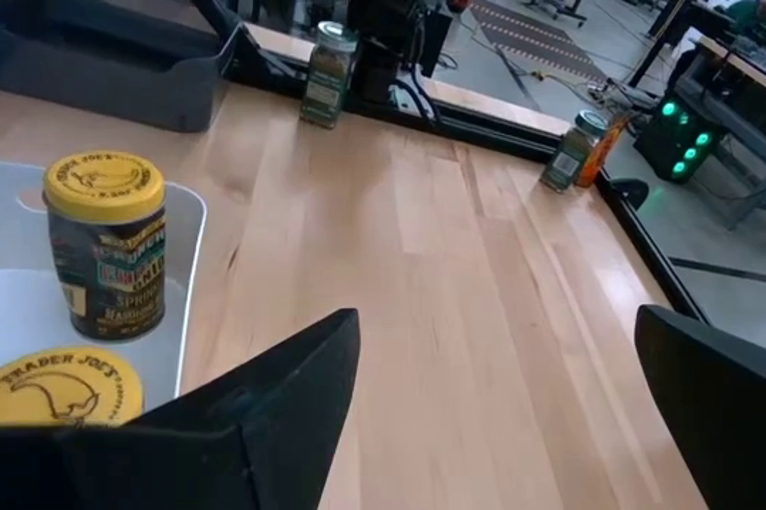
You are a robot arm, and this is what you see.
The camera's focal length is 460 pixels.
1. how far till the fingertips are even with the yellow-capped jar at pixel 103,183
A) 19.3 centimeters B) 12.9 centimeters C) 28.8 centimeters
B
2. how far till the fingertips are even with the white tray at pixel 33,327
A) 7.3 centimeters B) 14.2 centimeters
B
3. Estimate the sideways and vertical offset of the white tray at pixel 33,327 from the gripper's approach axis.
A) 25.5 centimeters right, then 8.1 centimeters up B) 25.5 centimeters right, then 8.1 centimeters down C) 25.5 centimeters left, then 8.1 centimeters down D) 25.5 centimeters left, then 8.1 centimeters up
C
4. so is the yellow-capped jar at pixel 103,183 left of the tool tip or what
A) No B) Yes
B
